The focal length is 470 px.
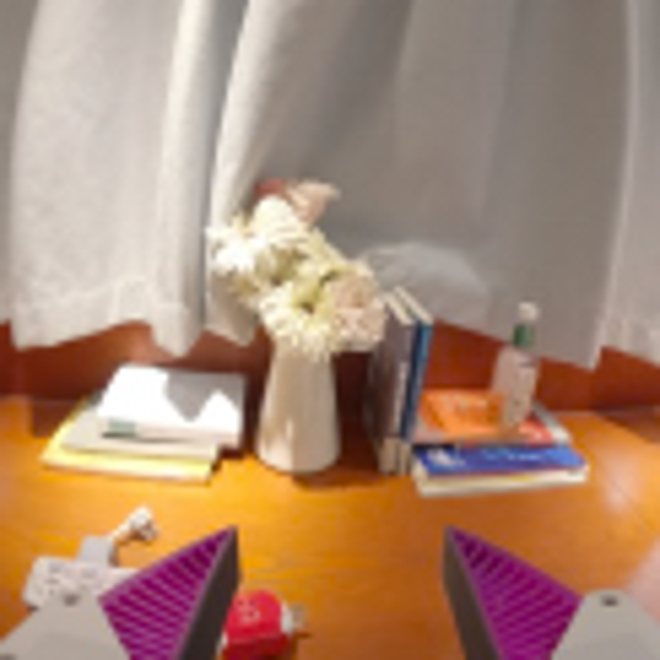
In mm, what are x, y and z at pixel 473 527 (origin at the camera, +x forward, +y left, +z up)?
(567, -189, -259)

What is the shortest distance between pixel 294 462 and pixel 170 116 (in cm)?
49.5

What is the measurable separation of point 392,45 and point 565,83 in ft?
0.921

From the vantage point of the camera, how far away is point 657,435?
0.790 metres

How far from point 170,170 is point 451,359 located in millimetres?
557

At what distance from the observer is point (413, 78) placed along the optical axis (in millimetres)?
630

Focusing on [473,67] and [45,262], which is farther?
[473,67]

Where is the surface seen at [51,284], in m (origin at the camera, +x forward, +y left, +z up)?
(0.592, 0.399, 0.070)

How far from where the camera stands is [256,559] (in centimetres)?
50.0

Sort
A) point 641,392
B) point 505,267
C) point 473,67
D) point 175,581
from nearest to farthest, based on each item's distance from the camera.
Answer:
point 175,581 → point 473,67 → point 505,267 → point 641,392

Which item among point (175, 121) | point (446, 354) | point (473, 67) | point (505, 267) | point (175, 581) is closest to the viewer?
point (175, 581)

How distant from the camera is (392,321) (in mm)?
651

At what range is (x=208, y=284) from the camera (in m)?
0.619

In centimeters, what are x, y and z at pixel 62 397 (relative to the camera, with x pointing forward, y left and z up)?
(78.8, 50.8, -12.3)

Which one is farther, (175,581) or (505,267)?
(505,267)

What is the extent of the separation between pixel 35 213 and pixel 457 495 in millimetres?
715

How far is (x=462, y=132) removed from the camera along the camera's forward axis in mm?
677

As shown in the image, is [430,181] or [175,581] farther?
[430,181]

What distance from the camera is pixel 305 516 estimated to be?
1.897ft

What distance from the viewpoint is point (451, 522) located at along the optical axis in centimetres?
57.7

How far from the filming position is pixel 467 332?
2.644 ft

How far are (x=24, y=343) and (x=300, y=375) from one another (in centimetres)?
41.0

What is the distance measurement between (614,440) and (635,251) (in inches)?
14.26
